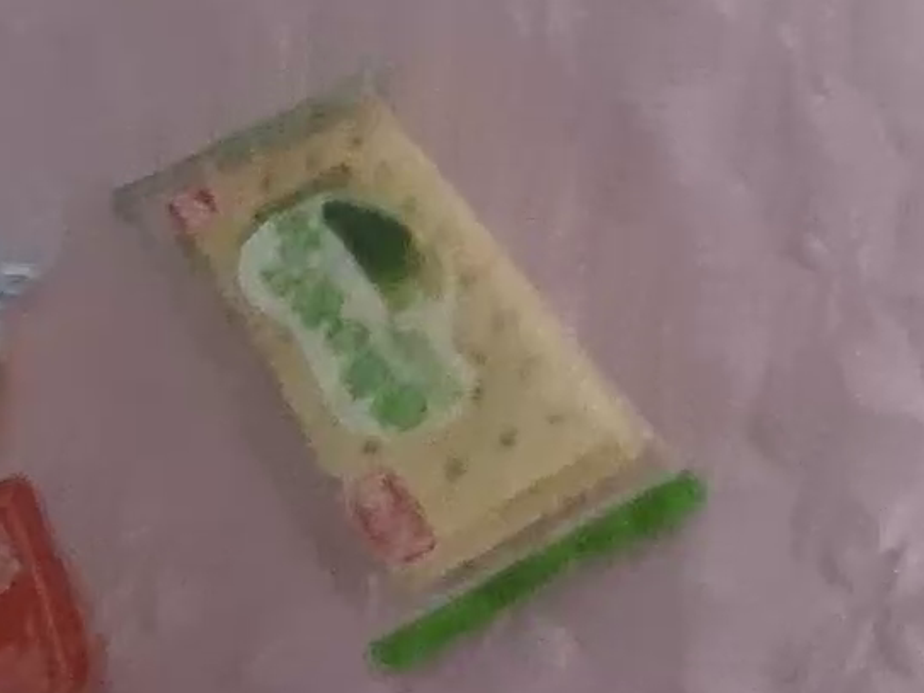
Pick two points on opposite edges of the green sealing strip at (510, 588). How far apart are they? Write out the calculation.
Actual size ≈ 7.0 cm
Opposite edges: (373, 662), (703, 485)
Size in the image = √((703 − 373)² + (662 − 485)²) = 374 px
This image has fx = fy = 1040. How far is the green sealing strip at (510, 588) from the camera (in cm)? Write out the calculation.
Depth = focal length × actual size ÷ size in the image = 1040 × 7.0 ÷ 374 = 19.5 cm
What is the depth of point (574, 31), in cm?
25.0
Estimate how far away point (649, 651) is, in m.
0.185
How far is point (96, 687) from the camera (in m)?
0.188
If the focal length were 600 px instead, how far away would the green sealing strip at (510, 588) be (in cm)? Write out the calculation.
Depth = focal length × actual size ÷ size in the image = 600 × 7.0 ÷ 374 = 11.2 cm
